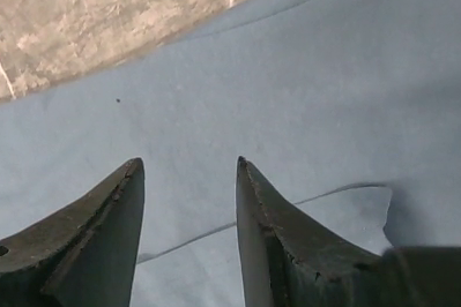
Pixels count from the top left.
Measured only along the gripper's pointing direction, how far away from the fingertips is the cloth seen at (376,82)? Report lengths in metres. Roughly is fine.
0.08 metres.
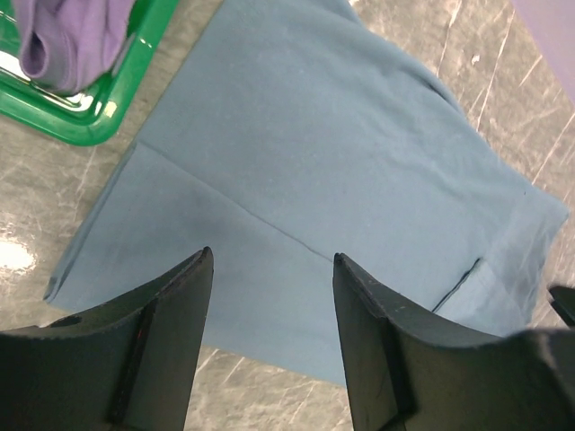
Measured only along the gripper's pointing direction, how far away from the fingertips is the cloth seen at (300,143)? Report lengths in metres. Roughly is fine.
0.17 metres.
